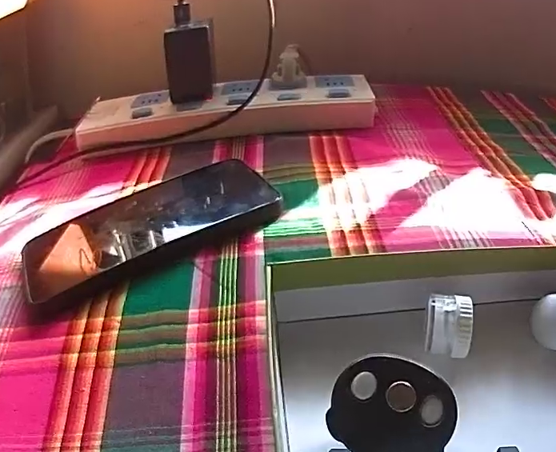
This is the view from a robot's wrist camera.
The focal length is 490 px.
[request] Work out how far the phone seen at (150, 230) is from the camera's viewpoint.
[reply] 28.6 centimeters
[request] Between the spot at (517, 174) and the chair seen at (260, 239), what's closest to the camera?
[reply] not in the image
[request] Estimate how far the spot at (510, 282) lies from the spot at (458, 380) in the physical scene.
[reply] 6.0 centimeters
